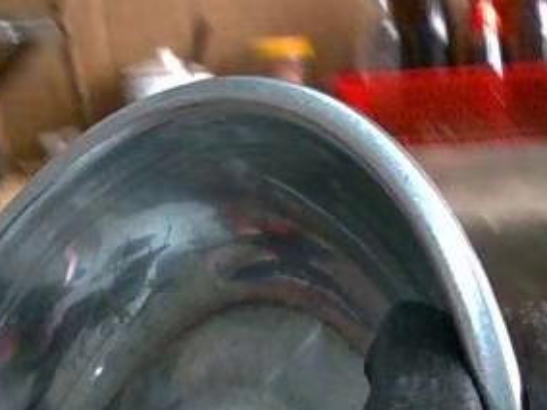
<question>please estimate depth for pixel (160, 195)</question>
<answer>About 16.6 cm.</answer>
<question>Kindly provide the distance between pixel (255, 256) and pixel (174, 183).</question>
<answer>About 2.2 cm.</answer>
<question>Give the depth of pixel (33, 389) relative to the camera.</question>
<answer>About 18.5 cm.</answer>
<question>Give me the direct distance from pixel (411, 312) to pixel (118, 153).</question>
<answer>About 9.1 cm.</answer>
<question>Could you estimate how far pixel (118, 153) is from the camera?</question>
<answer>About 16.1 cm.</answer>
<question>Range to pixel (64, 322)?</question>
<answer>About 18.3 cm.</answer>
